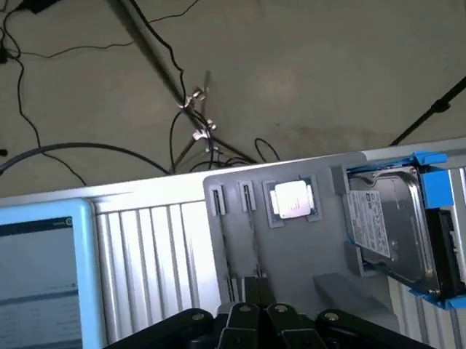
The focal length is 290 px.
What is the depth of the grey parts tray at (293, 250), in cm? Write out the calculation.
Real size ~ 16.5 cm
Opposite edges: (214, 254), (347, 234)
Apparent size = sqrt((347 - 214)**2 + (254 - 234)**2) = 134 px
Depth = focal length * real size / apparent size = 290 * 16.5 / 134 = 35.7 cm
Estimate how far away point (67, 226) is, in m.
0.336
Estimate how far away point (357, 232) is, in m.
0.318
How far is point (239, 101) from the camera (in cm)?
122.8
